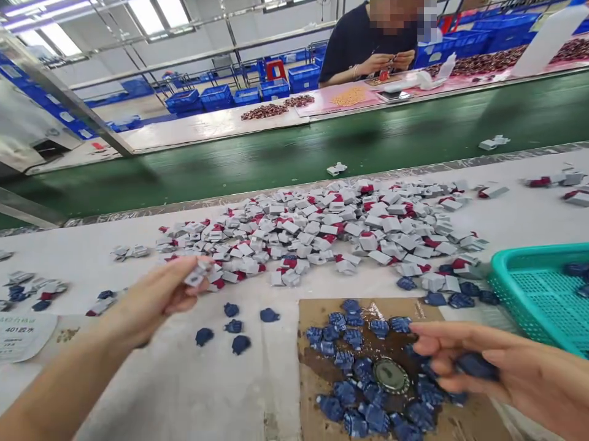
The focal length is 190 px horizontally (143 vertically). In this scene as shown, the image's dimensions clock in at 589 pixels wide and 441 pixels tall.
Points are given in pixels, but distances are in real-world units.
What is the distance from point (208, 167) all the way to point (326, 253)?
0.521 meters

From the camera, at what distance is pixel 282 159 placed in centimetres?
58.9

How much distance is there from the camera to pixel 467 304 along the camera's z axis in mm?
229

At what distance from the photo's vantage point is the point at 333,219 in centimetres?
28.2

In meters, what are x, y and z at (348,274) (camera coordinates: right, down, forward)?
(0.069, 0.093, 0.256)

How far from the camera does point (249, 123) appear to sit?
0.741 meters

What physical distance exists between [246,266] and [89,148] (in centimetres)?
120.5

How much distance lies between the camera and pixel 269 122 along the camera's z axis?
0.706m

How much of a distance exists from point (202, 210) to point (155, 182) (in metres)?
0.365

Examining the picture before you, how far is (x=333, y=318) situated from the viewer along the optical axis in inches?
8.72

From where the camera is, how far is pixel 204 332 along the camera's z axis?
0.228m

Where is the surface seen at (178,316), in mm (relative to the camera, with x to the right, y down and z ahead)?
(-158, 176, 249)

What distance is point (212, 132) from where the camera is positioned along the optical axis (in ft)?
2.419

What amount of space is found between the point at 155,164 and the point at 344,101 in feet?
2.441

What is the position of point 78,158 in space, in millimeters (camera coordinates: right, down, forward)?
(-936, -359, 769)

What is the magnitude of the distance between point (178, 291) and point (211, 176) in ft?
1.612

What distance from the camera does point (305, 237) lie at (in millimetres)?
286

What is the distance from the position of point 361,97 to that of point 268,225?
829 millimetres
